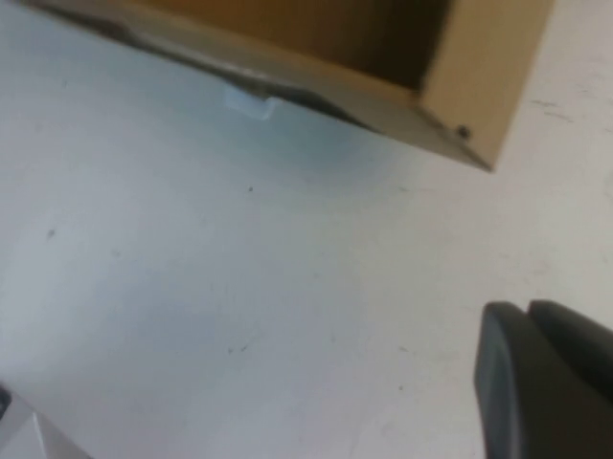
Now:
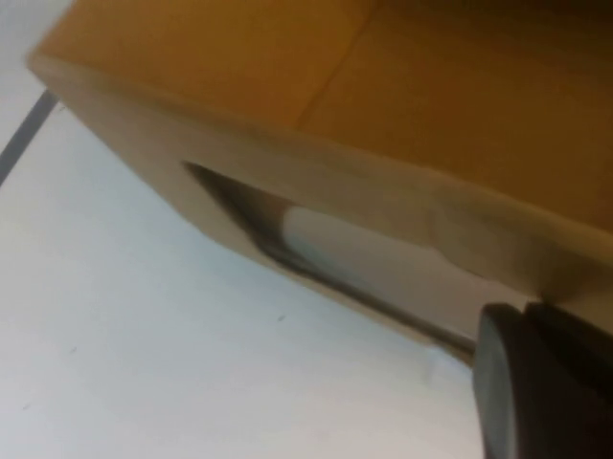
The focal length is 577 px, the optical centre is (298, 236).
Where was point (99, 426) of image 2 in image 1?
[81, 127]
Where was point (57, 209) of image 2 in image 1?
out of view
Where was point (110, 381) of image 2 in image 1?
[84, 95]
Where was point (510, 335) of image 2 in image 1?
on the gripper
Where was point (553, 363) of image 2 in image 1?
on the gripper
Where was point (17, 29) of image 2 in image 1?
out of view
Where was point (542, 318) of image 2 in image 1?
on the gripper
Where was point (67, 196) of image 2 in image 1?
out of view
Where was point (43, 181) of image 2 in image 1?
out of view
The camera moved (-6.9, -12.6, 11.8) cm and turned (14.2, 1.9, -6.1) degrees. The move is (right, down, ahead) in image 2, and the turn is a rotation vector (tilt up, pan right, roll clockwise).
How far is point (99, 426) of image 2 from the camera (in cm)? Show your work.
Match in image 1: (81, 127)
Lens distortion: small
Without the rotation = (81, 127) rotated by (-14.2, -1.9, 6.1) degrees = (69, 247)
Parallax in y = 247 - 426 = -179 px
Pixels from centre = 247 - 236 = 11 px
Depth = (focal length · move down - pixels from centre · move ahead) / parallax = (577 · (-12.6) - 11 · 11.8) / (-179) = (-7270.2 - 129.8) / (-179) = -7400 / (-179) = 41.3 cm
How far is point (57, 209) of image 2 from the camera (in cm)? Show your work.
Match in image 1: out of view, so can't triangulate
Depth by eye ≈ 54.9 cm
